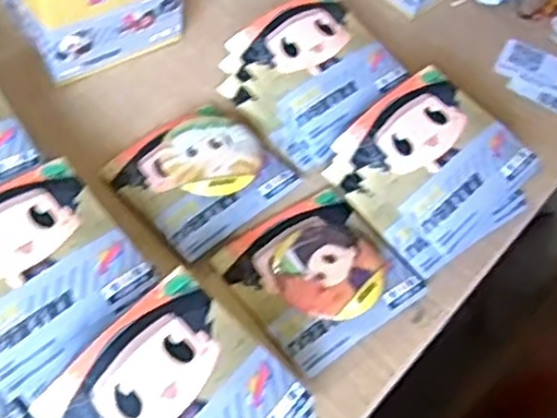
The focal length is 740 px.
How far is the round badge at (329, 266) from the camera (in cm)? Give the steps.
Endpoints: (271, 269), (386, 269)
Real span: about 6.0 cm
Span in the image = 386 - 271 = 115 px
Distance from the camera = focal length * real span / span in the image = 740 * 6.0 / 115 = 38.6 cm
